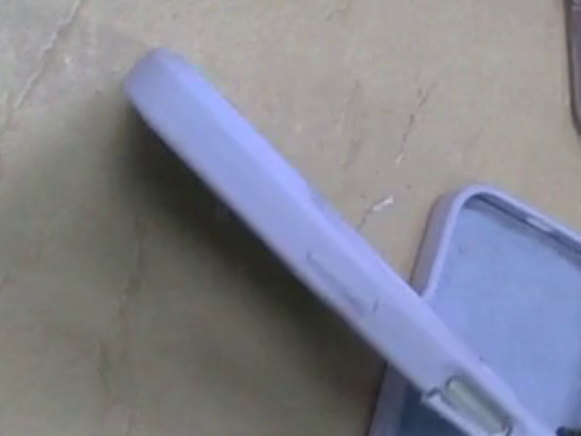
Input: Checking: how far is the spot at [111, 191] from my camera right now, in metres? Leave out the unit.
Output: 0.236
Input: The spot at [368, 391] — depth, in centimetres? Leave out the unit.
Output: 26.7
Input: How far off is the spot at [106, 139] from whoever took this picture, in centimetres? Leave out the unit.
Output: 23.8
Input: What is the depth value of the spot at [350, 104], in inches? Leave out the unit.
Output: 10.9
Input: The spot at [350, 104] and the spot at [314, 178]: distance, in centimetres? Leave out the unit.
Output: 2.6
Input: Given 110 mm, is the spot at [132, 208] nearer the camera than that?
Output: no
